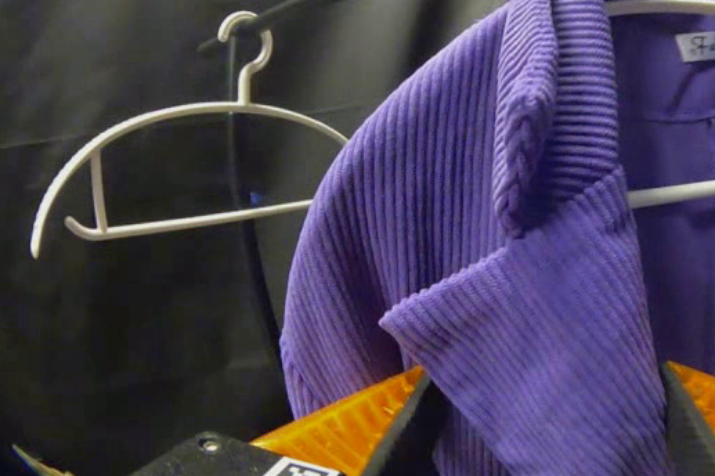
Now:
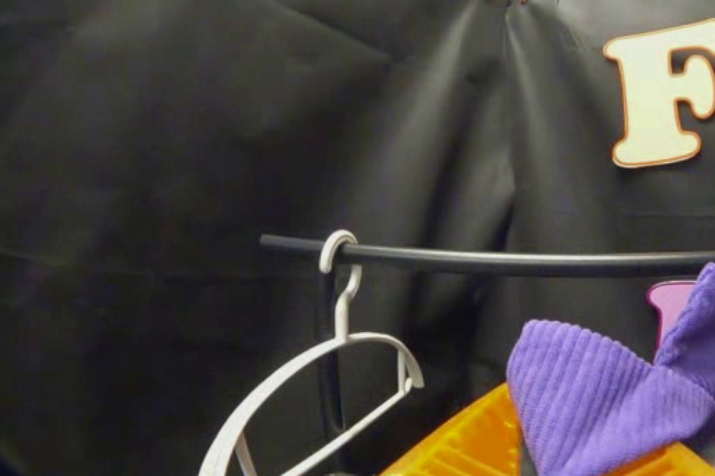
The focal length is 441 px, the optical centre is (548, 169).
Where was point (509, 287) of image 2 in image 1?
hidden
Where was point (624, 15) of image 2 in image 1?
out of view
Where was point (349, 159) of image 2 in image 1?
[325, 10]
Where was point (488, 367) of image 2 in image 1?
hidden
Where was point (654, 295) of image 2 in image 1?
hidden
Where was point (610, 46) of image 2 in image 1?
out of view
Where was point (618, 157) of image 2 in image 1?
out of view
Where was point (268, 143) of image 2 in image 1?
[245, 6]
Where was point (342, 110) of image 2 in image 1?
out of view
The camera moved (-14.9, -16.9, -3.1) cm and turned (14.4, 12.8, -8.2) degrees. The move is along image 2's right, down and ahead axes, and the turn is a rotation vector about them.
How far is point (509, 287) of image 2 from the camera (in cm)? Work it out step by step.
In image 1: hidden, so can't triangulate
Depth by eye ≈ 78.3 cm
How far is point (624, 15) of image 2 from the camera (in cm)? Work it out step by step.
In image 1: out of view, so can't triangulate
Depth by eye ≈ 92.0 cm
